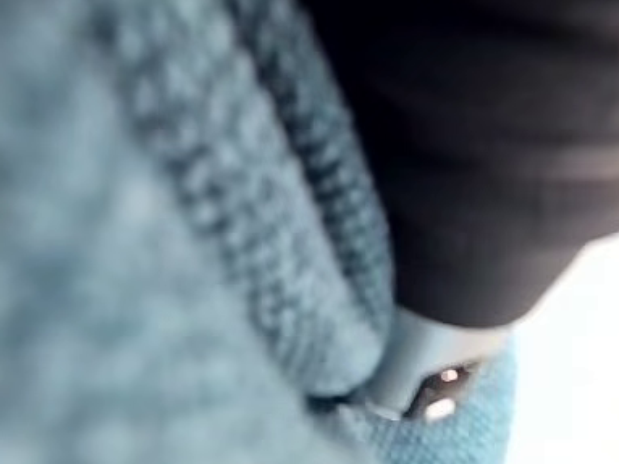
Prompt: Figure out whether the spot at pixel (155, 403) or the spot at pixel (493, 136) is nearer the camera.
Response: the spot at pixel (155, 403)

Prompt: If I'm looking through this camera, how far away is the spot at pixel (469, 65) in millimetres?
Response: approx. 63 mm

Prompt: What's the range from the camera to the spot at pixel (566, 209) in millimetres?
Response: approx. 76 mm

